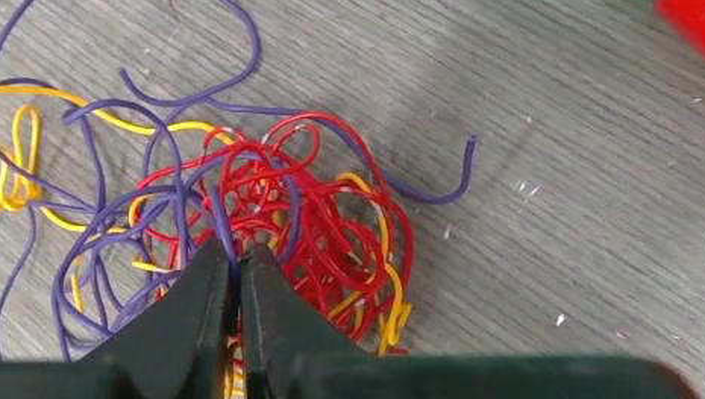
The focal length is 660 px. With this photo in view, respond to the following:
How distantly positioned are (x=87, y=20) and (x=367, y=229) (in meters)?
0.117

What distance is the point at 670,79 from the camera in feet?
0.537

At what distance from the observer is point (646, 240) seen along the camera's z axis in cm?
16.9

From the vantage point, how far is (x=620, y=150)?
0.168 meters

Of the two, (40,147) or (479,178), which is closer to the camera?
(479,178)

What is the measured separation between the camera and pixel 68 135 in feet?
0.703

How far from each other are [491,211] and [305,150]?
0.053 metres

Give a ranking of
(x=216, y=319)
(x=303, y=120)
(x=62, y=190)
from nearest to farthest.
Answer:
(x=216, y=319) < (x=303, y=120) < (x=62, y=190)

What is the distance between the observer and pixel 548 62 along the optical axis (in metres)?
0.171

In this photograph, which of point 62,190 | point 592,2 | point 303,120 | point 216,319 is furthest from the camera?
point 62,190

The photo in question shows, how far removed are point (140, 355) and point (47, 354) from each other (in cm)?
17.4

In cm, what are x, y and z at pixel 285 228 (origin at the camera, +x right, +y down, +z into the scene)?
(-1.9, 0.8, 18.2)

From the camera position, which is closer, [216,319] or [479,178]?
[216,319]

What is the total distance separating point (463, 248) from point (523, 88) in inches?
1.72

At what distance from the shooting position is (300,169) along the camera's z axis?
18.4 cm

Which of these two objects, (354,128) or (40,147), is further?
(40,147)

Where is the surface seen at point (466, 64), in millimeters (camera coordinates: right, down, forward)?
(29, -35, 176)

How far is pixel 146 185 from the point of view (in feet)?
0.673

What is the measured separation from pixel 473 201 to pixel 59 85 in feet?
0.466

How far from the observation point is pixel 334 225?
18.1 centimetres

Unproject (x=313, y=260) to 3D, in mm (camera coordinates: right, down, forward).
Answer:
(-11, 16, 180)

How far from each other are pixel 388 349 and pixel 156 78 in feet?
0.356

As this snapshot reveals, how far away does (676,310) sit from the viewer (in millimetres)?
169
